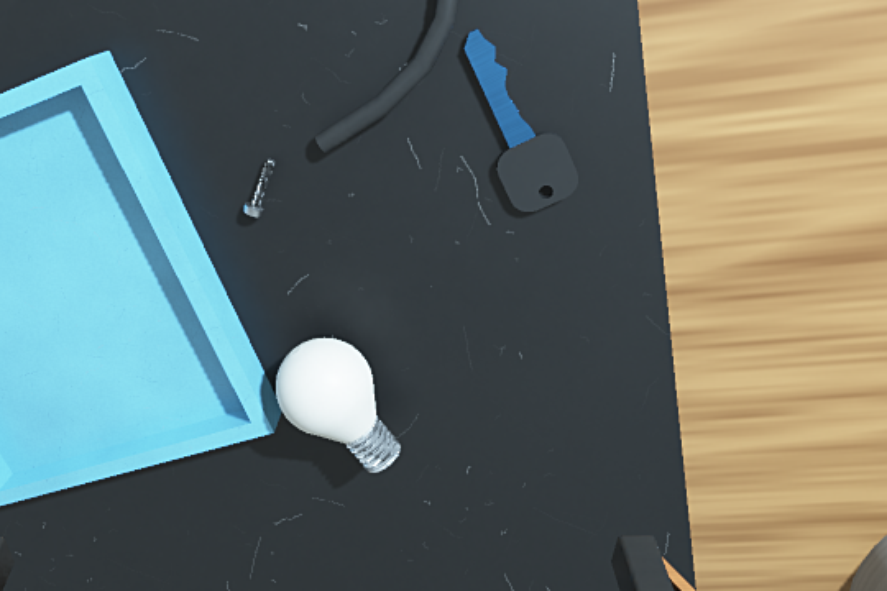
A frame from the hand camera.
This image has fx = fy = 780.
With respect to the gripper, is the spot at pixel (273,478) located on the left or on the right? Left.
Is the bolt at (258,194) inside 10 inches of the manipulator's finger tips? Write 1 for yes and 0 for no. 1
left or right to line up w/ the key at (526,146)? Right.
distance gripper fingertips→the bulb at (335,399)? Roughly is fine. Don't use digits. Four inches.
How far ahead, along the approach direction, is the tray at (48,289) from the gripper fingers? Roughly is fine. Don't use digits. Five inches.
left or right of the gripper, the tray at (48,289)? Left.
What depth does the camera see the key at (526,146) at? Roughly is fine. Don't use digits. Nine inches.
